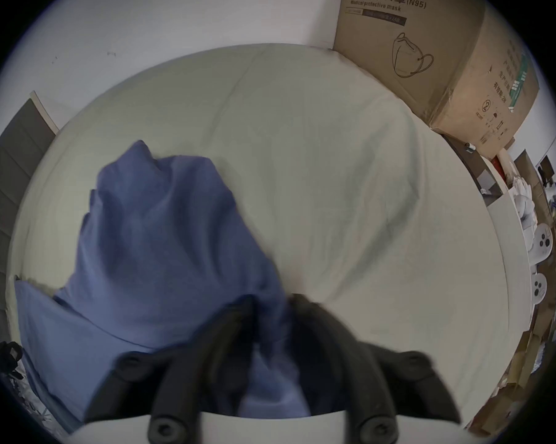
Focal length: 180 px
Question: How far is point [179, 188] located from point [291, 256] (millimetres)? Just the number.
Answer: 100

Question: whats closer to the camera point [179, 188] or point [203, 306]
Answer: point [203, 306]

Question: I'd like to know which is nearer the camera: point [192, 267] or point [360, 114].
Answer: point [192, 267]

